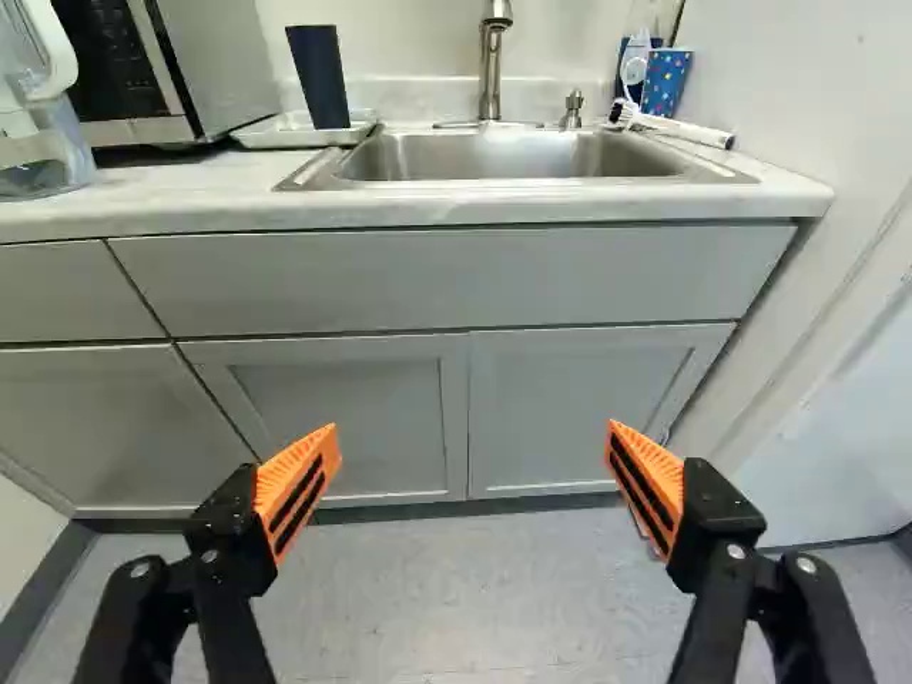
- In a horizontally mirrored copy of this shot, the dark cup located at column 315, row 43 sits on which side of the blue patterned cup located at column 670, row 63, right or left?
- right
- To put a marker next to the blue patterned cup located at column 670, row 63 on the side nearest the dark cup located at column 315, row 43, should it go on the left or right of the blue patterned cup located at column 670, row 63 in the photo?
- left
